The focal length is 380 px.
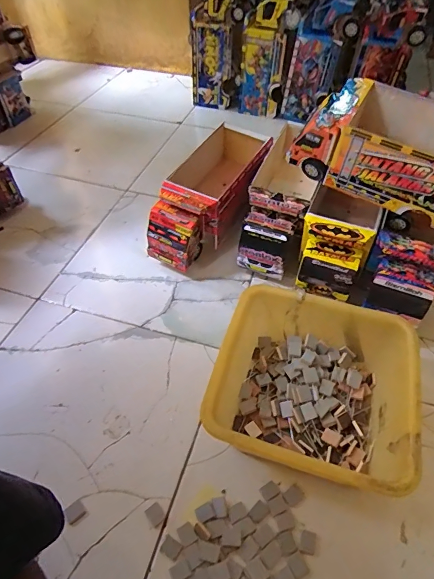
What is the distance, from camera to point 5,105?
3.764ft

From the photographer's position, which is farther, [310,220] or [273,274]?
[273,274]

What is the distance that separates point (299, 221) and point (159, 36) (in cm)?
120.6

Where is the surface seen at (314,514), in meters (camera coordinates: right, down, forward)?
(0.133, 0.306, 0.522)

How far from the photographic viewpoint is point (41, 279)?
80.8cm

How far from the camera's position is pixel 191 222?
0.74 meters

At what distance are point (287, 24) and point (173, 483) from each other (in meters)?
1.17

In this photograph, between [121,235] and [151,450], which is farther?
[121,235]

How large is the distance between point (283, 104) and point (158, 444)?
3.548 ft

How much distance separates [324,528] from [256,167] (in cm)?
64.2

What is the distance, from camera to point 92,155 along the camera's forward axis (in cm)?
113.0

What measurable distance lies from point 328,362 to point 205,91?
101.9cm

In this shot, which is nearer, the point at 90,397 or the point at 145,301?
the point at 90,397

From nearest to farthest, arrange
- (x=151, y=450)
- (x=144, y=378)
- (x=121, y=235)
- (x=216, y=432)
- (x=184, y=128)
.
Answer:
(x=216, y=432) < (x=151, y=450) < (x=144, y=378) < (x=121, y=235) < (x=184, y=128)

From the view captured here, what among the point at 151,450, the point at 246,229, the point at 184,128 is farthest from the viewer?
the point at 184,128

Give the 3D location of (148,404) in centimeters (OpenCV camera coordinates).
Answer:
(-11.2, 18.8, 62.7)

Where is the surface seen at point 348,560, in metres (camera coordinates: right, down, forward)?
(0.167, 0.345, 0.489)

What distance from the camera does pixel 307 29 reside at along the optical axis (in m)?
1.05

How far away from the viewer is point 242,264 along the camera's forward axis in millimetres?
806

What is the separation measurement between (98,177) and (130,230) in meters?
0.26

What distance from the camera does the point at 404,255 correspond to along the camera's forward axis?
24.81 inches

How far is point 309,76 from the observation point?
1.13 m

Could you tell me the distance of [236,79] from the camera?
1215mm
